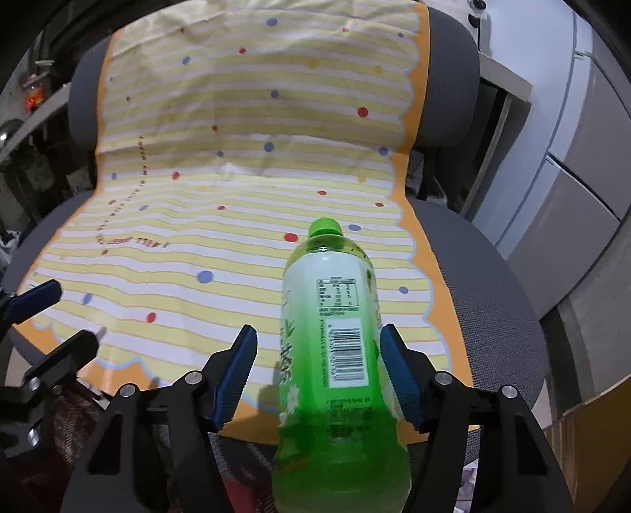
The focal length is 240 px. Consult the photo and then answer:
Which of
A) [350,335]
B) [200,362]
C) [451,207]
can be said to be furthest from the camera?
[451,207]

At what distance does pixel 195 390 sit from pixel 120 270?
0.203 meters

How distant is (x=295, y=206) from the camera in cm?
29.8

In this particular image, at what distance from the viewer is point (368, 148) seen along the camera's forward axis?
0.325 m

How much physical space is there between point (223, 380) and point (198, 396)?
1.1 cm

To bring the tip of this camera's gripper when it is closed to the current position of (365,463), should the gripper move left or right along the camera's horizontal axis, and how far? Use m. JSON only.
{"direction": "right", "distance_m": 0.018}

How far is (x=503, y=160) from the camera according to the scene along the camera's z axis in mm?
419

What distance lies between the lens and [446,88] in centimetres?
24.8

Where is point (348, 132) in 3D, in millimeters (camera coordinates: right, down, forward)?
(44, -194, 306)

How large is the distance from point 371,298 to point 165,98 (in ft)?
1.323

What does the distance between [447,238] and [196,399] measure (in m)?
0.303

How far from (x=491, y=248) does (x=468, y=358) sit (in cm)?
17.9

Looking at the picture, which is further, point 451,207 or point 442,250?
point 451,207

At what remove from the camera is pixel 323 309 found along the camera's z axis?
0.124 m

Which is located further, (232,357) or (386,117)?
(386,117)

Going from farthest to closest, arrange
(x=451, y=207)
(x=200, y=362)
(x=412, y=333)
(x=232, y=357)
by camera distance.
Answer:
(x=451, y=207)
(x=412, y=333)
(x=200, y=362)
(x=232, y=357)

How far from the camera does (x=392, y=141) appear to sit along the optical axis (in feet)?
1.033

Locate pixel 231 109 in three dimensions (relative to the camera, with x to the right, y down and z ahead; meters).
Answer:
(-0.121, -0.224, 0.273)

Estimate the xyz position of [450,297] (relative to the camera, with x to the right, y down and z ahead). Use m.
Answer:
(0.129, 0.028, 0.210)

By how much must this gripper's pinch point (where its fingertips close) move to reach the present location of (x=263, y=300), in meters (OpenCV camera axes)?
(-0.045, -0.011, 0.064)

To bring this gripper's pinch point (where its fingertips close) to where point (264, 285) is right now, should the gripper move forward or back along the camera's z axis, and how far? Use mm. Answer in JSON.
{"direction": "forward", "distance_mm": 74}

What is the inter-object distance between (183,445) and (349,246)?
13.8 cm

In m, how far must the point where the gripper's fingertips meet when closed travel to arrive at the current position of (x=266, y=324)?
0.063

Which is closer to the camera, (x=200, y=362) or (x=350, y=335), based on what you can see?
(x=350, y=335)

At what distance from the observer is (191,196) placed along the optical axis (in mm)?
296

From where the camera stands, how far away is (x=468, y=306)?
0.664ft

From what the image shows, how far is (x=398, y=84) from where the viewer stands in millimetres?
254
